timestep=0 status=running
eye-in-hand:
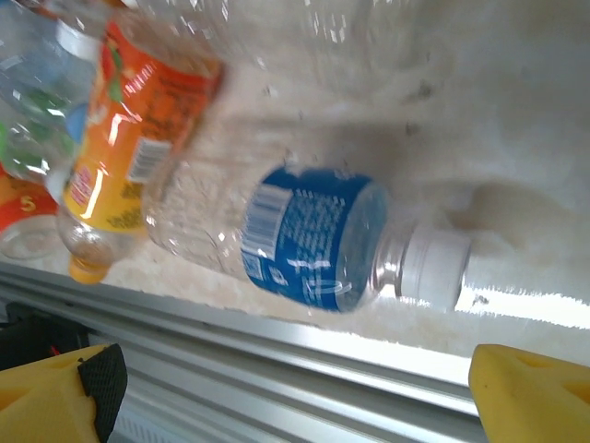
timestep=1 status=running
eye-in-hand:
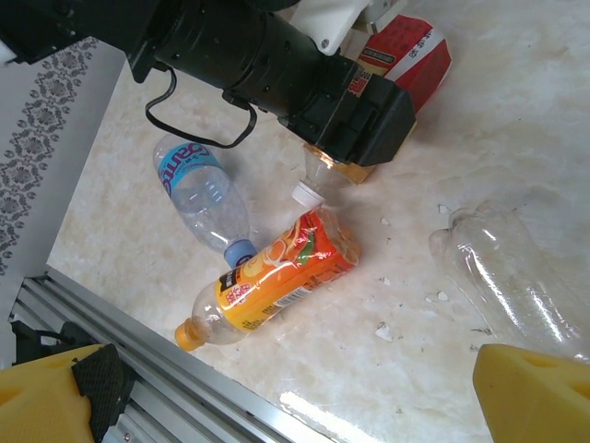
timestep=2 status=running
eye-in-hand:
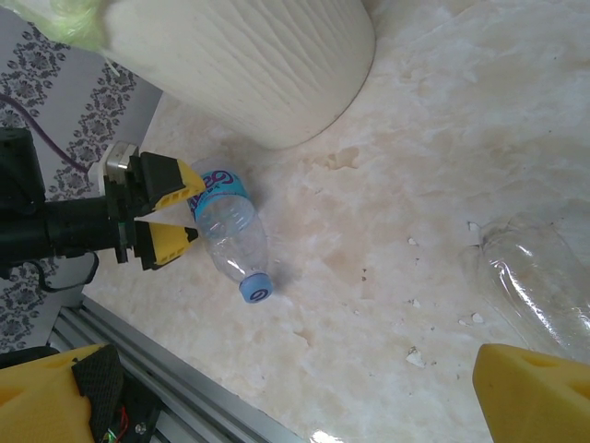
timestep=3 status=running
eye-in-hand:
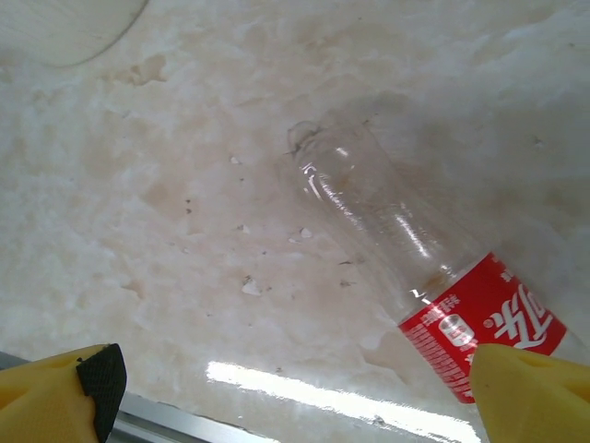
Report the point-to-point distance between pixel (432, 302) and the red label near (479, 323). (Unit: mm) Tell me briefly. Just about 21 mm.
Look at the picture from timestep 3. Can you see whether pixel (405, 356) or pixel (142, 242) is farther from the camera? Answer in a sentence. Pixel (142, 242) is the more distant one.
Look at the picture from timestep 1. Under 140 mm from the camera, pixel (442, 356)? No.
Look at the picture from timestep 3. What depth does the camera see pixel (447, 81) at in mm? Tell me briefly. Approximately 229 mm.
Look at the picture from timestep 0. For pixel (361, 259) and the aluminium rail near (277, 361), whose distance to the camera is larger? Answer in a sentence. The aluminium rail near (277, 361) is the more distant one.
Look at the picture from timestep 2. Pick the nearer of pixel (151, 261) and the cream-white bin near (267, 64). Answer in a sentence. That's the cream-white bin near (267, 64).
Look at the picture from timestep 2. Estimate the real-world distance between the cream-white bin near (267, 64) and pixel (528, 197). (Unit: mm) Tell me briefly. Around 248 mm.
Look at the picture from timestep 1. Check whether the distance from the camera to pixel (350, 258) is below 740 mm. Yes.
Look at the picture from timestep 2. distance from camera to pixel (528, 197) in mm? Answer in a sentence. The depth is 275 mm.
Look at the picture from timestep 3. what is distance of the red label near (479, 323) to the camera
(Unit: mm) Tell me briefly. Somewhere near 155 mm.
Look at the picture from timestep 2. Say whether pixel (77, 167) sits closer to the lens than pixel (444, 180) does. No.
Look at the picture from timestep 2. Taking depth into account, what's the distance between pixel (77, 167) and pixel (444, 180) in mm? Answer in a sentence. I'd say 693 mm.
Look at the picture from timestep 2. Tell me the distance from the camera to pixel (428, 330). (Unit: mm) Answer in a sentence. It's about 288 mm away.
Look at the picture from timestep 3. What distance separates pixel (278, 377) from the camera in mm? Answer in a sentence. The camera is 250 mm from pixel (278, 377).
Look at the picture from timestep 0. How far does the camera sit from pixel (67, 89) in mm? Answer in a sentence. The depth is 251 mm.
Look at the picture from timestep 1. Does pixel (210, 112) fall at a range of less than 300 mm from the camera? No.
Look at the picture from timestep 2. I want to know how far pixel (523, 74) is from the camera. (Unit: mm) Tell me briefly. 308 mm from the camera.
